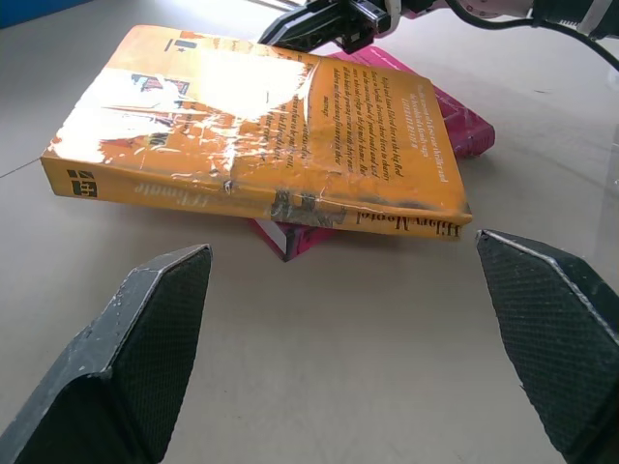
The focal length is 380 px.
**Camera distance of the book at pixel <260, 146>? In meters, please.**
0.210 m

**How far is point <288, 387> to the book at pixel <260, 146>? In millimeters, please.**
126 mm

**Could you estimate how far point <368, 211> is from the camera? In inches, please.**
7.8 in

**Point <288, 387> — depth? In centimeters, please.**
18.4 cm

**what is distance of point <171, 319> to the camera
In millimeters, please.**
75 mm

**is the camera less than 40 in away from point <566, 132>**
yes

